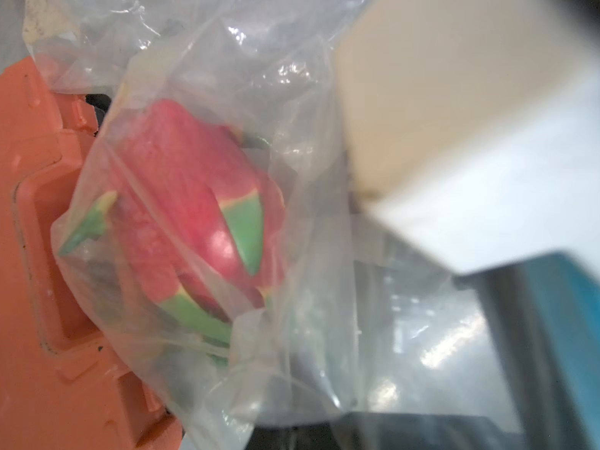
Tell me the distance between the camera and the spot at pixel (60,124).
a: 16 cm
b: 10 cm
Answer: a
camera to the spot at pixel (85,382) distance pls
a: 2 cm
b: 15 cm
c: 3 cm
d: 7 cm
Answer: b
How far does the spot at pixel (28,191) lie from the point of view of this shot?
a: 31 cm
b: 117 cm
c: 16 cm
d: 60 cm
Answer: c
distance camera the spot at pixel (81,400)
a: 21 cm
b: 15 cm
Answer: b
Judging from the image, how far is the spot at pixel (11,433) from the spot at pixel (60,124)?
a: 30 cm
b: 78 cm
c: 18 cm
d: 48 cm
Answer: c
